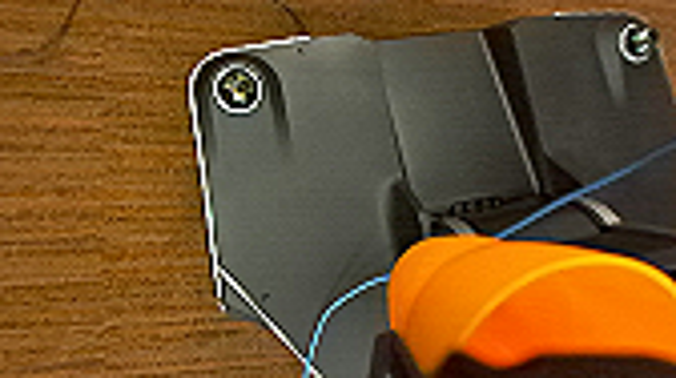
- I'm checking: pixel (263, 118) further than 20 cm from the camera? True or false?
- true
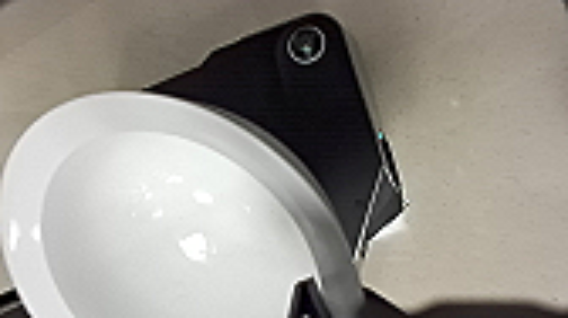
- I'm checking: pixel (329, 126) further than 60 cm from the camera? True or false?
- false
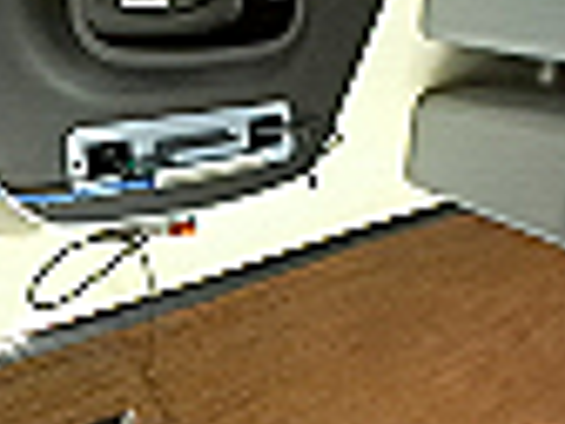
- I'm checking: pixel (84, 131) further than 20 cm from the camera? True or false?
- true
